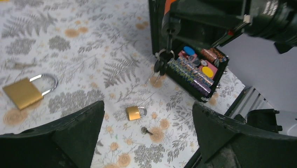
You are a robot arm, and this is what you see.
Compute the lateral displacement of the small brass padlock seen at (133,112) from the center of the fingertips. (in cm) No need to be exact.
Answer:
4 cm to the left
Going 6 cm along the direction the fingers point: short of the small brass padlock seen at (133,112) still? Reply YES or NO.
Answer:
YES
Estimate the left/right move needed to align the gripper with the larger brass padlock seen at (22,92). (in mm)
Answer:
282 mm to the left
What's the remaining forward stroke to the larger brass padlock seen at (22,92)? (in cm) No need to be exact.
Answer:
12 cm
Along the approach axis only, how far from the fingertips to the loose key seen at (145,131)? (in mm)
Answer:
84 mm
